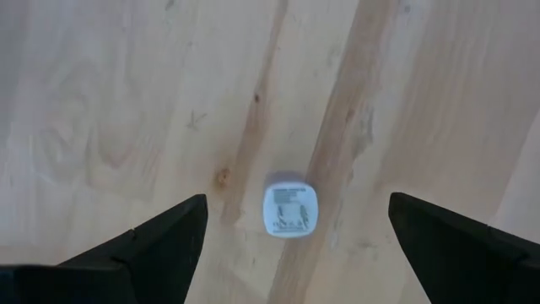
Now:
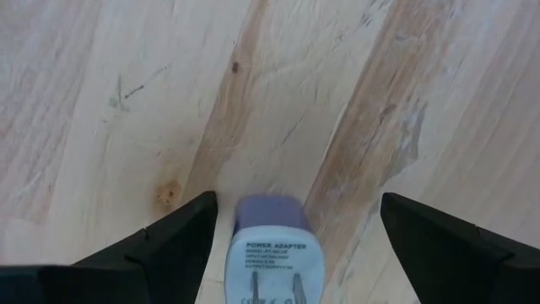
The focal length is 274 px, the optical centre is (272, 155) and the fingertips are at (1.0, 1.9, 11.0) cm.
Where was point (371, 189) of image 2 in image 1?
[347, 163]
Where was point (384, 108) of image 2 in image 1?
[347, 114]
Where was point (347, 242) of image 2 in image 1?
[336, 202]
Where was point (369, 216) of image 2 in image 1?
[348, 181]
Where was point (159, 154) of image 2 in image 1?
[215, 153]
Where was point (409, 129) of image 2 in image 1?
[365, 124]
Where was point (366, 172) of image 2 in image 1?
[342, 153]
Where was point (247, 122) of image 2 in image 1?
[266, 129]
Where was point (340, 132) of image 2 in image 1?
[322, 131]
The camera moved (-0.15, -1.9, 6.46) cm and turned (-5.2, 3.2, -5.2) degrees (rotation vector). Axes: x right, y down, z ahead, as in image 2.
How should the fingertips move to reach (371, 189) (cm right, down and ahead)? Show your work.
Match in image 1: (347, 163)
Lens distortion: small
Corrected for the turn = (347, 163) rotated by (5.2, -3.2, 5.2) degrees = (331, 144)
Parallax in y = 144 - 189 = -45 px
Pixels from centre = 144 - 155 = -11 px
Depth = (focal length * move down - pixels from centre * move ahead) / parallax = (274 * (-1.9) - (-11) * 6.46) / (-45) = (-520.6 - (-71.06)) / (-45) = -449.54 / (-45) = 10.0 cm
Right of the camera = (x - centre x) * depth / focal length = (371 - 272) * 10.0 / 274 = 3.6 cm
Down from the camera = (y - centre y) * depth / focal length = (189 - 155) * 10.0 / 274 = 1.2 cm
Offset = (right, down, depth) - fingertips = (3.6, 1.2, 10.0) - (1.0, 1.9, 11.0) = (2.6, -0.7, -1.0) cm
Would the fingertips close on that exact spot? maybe
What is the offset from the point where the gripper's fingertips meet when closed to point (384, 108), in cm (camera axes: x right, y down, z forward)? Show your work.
Match in image 1: (347, 114)
Lens distortion: small
Corrected for the turn = (347, 114) rotated by (5.2, -3.2, 5.2) degrees = (336, 95)
Parallax in x = 336 - 384 = -48 px
Pixels from centre = 336 - 272 = 64 px
Depth = (focal length * move right - pixels from centre * move ahead) / parallax = (274 * (-0.15) - 64 * 6.46) / (-48) = (-41.1 - 413.44) / (-48) = -454.54 / (-48) = 9.5 cm
Right of the camera = (x - centre x) * depth / focal length = (384 - 272) * 9.5 / 274 = 3.9 cm
Down from the camera = (y - centre y) * depth / focal length = (108 - 155) * 9.5 / 274 = -1.6 cm
Offset = (right, down, depth) - fingertips = (3.9, -1.6, 9.5) - (1.0, 1.9, 11.0) = (2.9, -3.5, -1.5) cm
Would the fingertips close on that exact spot? no
